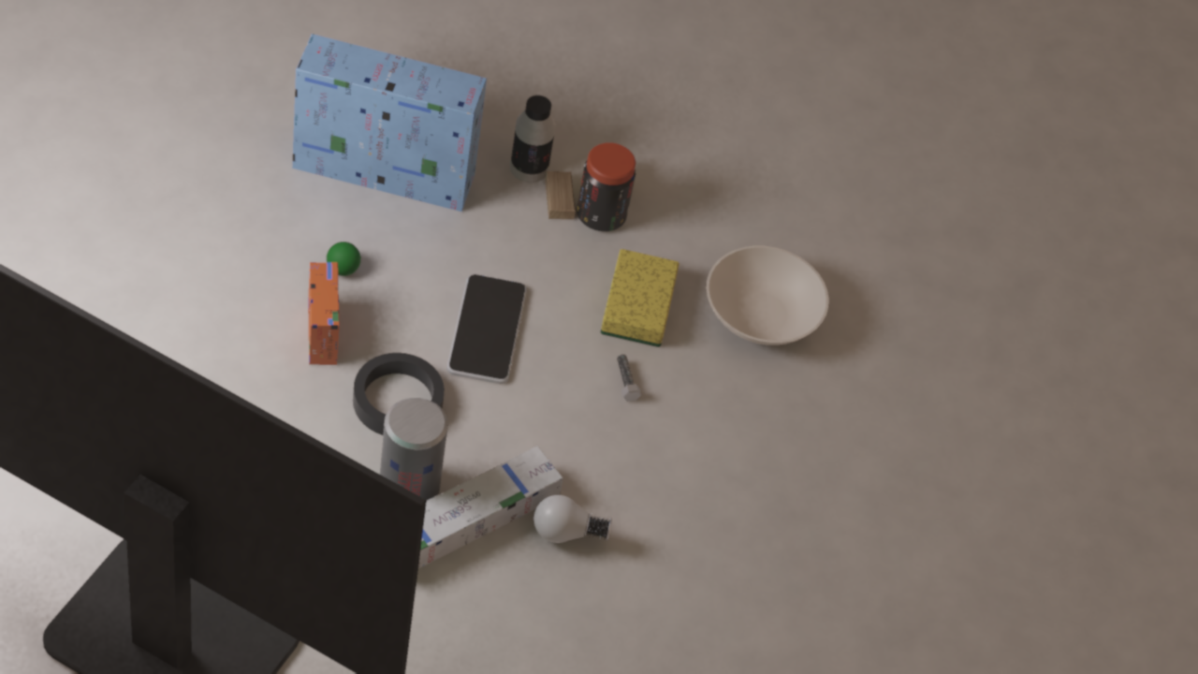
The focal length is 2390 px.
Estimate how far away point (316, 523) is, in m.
2.110
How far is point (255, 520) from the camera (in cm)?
216.3
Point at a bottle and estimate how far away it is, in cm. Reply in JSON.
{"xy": [533, 140], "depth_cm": 281.1}
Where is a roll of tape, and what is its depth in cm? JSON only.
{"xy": [392, 367], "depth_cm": 265.8}
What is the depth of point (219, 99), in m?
2.888
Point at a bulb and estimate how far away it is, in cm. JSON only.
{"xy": [567, 520], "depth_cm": 252.4}
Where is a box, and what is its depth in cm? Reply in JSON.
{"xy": [387, 122], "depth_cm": 273.6}
